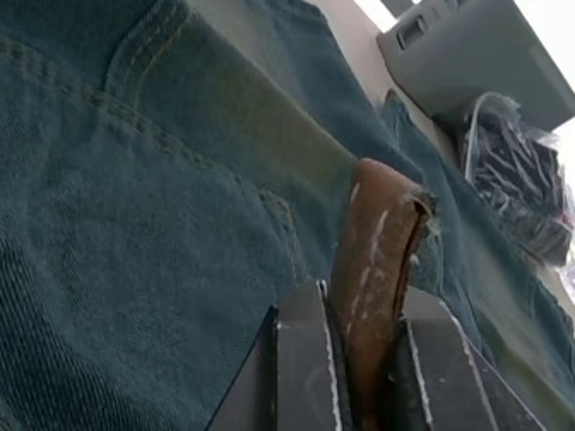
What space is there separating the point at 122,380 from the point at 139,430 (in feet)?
0.039

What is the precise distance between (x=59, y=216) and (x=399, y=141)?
0.304 m

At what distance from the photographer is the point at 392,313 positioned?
77mm

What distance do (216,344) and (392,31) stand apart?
45.6 centimetres

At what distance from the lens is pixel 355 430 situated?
73mm

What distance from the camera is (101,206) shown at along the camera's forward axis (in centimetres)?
18.5

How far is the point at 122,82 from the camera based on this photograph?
0.721 feet

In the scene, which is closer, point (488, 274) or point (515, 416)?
point (515, 416)

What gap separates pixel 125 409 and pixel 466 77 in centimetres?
50.0

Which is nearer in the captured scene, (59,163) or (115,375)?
(115,375)

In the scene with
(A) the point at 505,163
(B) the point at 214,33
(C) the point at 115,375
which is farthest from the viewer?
(A) the point at 505,163

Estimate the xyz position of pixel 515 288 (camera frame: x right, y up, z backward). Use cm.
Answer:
(16.8, -5.4, -49.3)

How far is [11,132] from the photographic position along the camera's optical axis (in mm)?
173

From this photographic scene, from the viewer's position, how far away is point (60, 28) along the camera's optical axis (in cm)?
20.5

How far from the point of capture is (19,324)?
13.7 centimetres

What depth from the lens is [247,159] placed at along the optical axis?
0.851ft

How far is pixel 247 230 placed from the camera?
0.238 metres

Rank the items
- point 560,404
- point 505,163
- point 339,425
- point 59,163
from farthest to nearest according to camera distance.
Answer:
point 505,163
point 560,404
point 59,163
point 339,425

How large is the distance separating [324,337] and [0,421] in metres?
0.079

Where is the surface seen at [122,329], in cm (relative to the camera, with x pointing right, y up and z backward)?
(-4.0, -2.8, -16.4)

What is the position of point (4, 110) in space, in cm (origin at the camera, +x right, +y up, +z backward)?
(-7.3, 2.7, -17.6)

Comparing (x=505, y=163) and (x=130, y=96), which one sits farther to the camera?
(x=505, y=163)

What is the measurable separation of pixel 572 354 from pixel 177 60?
0.416 metres
